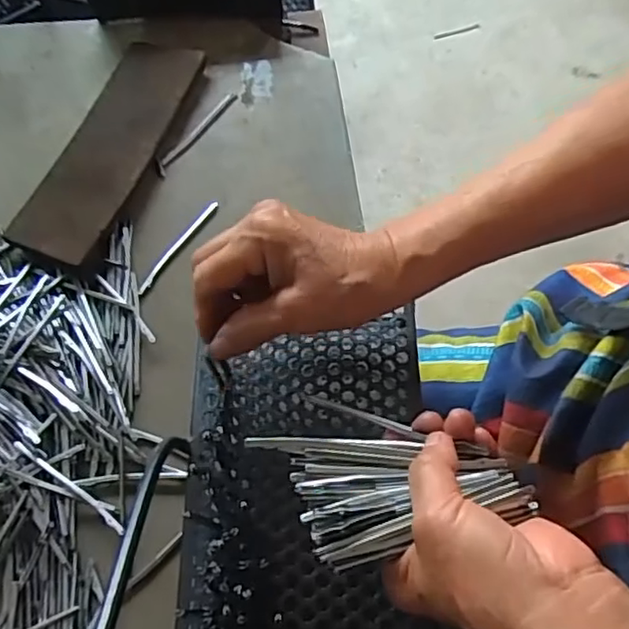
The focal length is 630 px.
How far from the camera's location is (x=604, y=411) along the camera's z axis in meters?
0.409

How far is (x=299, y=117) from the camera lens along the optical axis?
600mm

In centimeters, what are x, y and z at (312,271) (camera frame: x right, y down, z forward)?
(-0.1, -2.2, 33.0)

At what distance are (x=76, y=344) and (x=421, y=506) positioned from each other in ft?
1.043

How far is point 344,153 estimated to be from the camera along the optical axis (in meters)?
0.587

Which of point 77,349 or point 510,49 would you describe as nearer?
point 77,349

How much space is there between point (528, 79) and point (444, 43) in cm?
19.2

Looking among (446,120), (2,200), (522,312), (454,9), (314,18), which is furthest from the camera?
(454,9)

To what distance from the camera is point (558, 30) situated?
1.321 m

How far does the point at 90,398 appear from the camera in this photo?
1.577 ft

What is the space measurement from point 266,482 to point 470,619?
158mm

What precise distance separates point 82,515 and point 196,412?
5.34 inches

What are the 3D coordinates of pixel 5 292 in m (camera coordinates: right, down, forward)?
(-0.254, -0.018, 0.519)

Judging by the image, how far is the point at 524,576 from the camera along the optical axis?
10.24 inches

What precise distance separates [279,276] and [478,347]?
0.226 m

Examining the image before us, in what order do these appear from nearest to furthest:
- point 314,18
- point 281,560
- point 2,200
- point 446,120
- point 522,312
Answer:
point 281,560 < point 522,312 < point 2,200 < point 314,18 < point 446,120

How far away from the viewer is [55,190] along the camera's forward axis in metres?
0.547

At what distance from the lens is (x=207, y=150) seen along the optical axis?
0.587 metres

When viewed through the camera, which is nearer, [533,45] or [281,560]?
[281,560]

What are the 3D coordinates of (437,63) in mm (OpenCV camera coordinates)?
(254, -521, 1304)

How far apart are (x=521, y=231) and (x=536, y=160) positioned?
1.56 inches

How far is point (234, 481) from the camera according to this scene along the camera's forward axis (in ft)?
1.275

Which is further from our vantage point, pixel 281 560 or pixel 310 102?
pixel 310 102
